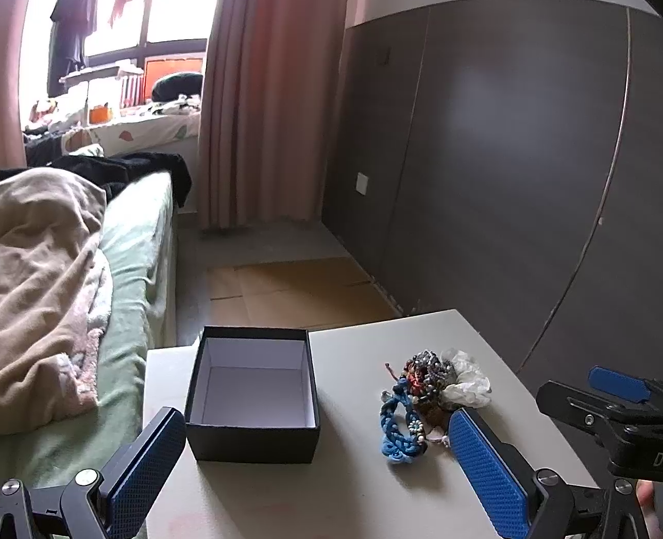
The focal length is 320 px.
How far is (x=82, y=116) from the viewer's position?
3.762 feet

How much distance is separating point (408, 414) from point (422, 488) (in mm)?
76

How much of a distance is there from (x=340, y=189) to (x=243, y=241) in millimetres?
561

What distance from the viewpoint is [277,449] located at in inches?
8.54

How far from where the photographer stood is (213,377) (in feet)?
0.979

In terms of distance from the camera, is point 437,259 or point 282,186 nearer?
point 437,259

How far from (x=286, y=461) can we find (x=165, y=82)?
6.142 feet

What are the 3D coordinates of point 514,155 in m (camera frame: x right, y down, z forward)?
(0.467, -0.307, 0.681)

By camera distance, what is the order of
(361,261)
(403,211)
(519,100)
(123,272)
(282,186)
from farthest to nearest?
(282,186) → (361,261) → (403,211) → (519,100) → (123,272)

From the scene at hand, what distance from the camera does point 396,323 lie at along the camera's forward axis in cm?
42.7

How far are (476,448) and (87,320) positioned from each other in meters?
0.429

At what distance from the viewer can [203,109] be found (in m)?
1.238

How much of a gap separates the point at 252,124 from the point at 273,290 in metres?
0.827

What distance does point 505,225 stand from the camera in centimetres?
74.0

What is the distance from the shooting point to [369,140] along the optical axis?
1317 millimetres

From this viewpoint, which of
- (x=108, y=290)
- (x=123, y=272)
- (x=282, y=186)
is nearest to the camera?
(x=108, y=290)

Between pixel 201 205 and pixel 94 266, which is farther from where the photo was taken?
pixel 201 205

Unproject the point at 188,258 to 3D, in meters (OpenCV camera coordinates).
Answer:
(-0.656, -0.064, 1.360)

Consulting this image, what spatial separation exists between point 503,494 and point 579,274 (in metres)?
0.694

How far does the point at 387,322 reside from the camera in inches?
16.75

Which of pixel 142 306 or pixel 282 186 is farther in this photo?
pixel 282 186

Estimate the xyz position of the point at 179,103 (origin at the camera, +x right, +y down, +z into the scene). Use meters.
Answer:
(-0.743, -0.877, 1.324)

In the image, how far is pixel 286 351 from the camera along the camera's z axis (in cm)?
31.1
